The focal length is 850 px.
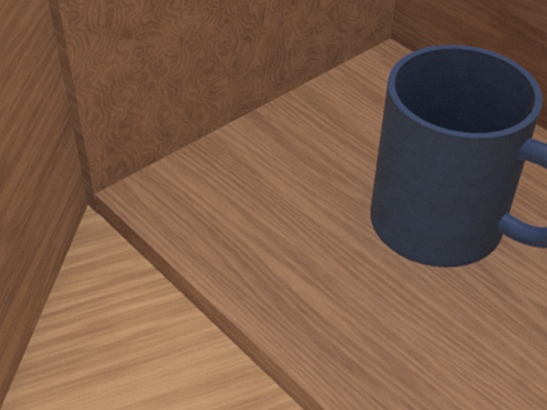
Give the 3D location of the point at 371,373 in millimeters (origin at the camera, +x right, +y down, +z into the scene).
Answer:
(43, 73, 368)

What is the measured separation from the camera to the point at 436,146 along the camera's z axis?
1.193ft

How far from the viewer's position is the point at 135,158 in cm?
45.2

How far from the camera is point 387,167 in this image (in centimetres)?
39.5

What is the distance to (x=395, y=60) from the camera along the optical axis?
537 mm

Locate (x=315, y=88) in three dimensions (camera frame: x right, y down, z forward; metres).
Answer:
(0.026, -0.070, 0.515)

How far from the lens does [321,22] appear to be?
0.497 metres

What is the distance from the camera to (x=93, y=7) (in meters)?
0.381

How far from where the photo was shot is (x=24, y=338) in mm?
385

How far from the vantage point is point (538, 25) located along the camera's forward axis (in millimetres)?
461

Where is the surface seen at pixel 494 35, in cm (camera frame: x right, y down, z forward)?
(12.6, -9.7, 48.7)

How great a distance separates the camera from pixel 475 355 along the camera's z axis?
37.5 centimetres

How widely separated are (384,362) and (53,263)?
6.50 inches
